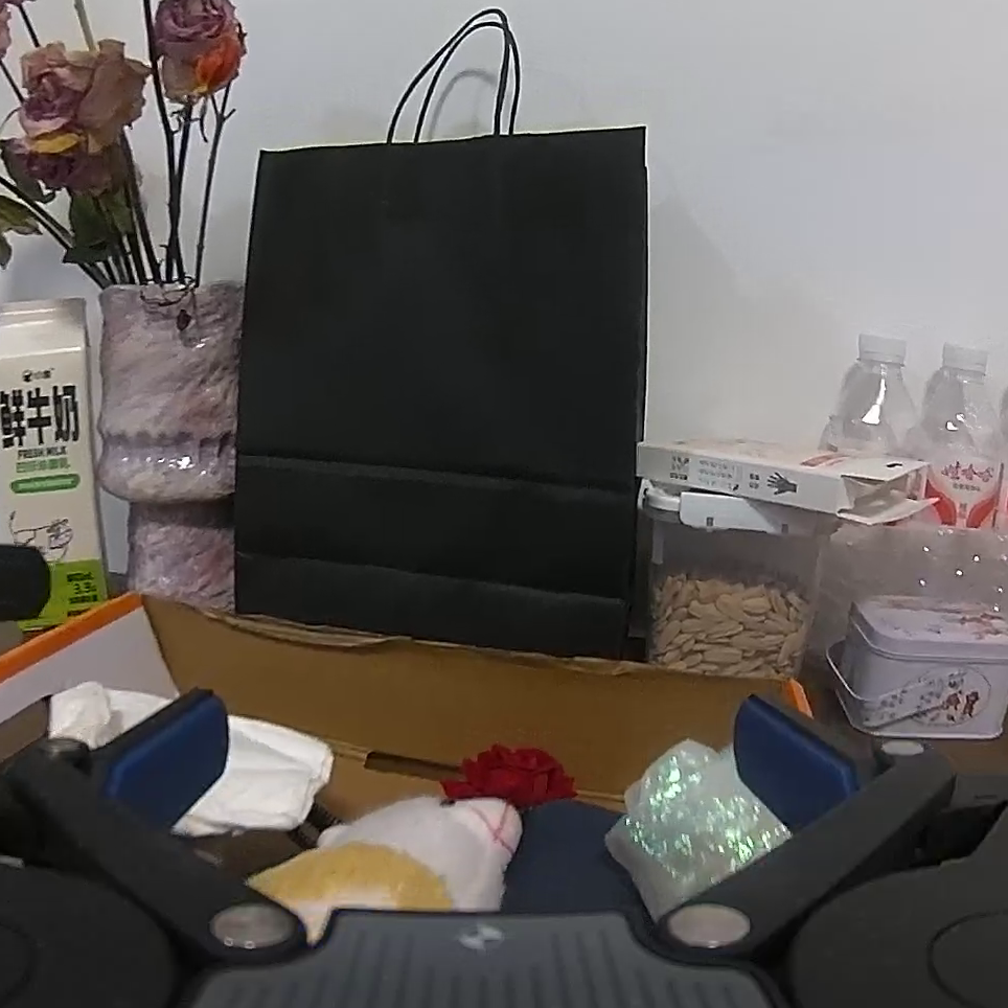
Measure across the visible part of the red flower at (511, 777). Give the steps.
True size: about 5.0 cm
Opposite edges: (455, 772), (575, 783)
Size in pixels = sqrt((575 - 455)^2 + (783 - 772)^2) = 121 px
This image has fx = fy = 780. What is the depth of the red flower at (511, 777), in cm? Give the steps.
Depth = focal length * true size / size in pixels = 780 * 5.0 / 121 = 32.2 cm
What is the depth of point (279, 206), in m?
0.445
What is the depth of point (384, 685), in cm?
35.3
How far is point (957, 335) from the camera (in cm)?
45.4
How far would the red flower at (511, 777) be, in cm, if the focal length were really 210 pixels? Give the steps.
Depth = focal length * true size / size in pixels = 210 * 5.0 / 121 = 8.7 cm
